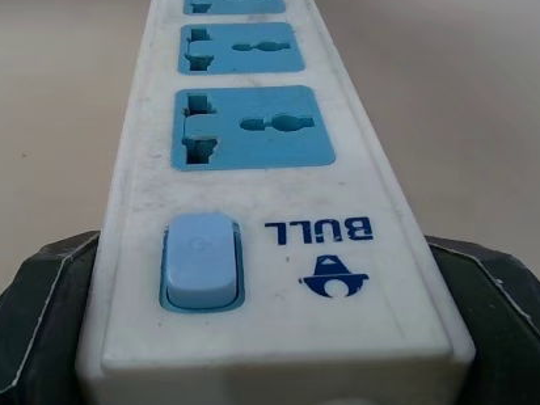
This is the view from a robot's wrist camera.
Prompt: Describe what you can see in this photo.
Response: A white power strip with blue socket panels and a light blue switch stretches away from the camera over a plain beige-grey surface. The word BULL and a dark blue logo appear upside down next to the switch. Dark gripper fingers are visible on both sides near the bottom.

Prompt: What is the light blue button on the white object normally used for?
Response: It is a switch normally used to turn the power to the sockets on or off.

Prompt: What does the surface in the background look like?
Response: It is a plain, smooth-looking surface in a dull beige-grey colour.

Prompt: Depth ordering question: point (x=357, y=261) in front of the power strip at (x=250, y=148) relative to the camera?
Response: Yes

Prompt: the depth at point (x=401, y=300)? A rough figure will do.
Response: Approx. 7cm

